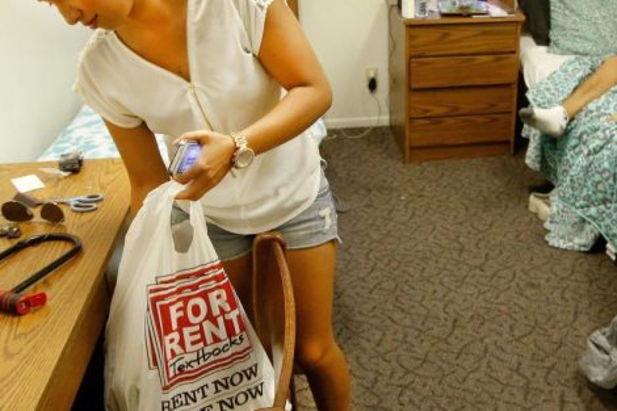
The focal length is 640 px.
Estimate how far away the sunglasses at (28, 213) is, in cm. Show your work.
Edges: (0, 211), (65, 214)
Actual span ≈ 11.8 cm
Span in the image = √((65 − 0)² + (214 − 211)²) = 65 px
Depth = focal length × actual span ÷ span in the image = 640 × 11.8 ÷ 65 = 116.2 cm
